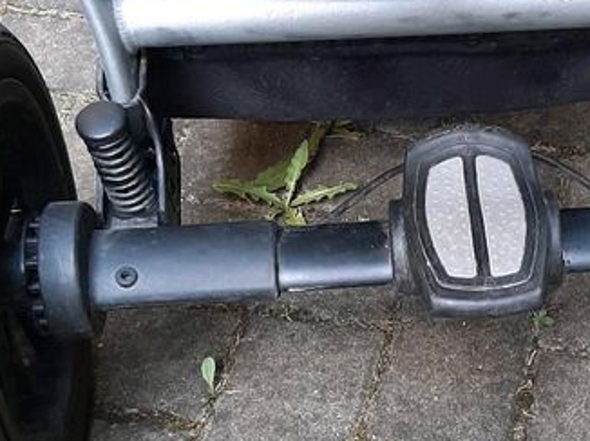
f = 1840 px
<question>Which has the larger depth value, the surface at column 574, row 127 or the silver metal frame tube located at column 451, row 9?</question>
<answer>the surface at column 574, row 127</answer>
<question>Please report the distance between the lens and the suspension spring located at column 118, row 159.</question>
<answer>about 99.5 cm</answer>
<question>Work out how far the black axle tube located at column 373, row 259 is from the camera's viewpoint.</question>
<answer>about 99.9 cm</answer>
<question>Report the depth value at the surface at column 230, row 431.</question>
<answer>about 110.5 cm</answer>
